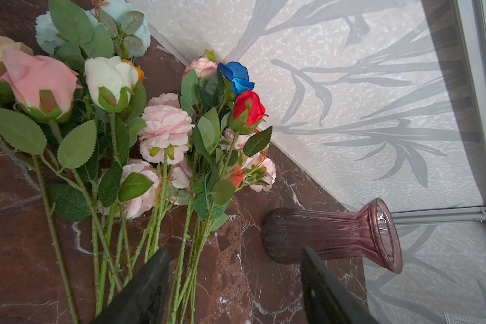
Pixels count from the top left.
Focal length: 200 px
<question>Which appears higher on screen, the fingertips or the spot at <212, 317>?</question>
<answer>The fingertips are higher in the image.</answer>
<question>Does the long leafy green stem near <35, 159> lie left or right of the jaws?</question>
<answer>Left, I think.</answer>
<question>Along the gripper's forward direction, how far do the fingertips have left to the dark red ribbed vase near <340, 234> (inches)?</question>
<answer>Close to 6.3 inches.</answer>
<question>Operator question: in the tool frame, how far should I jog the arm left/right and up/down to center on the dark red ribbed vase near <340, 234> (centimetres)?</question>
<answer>Go 17.2 centimetres right and 17.2 centimetres down.</answer>
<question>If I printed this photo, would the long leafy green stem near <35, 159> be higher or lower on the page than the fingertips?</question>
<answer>The long leafy green stem near <35, 159> is higher in the photo.</answer>
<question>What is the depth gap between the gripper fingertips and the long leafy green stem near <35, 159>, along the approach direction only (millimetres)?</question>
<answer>121 millimetres in the pointing direction.</answer>
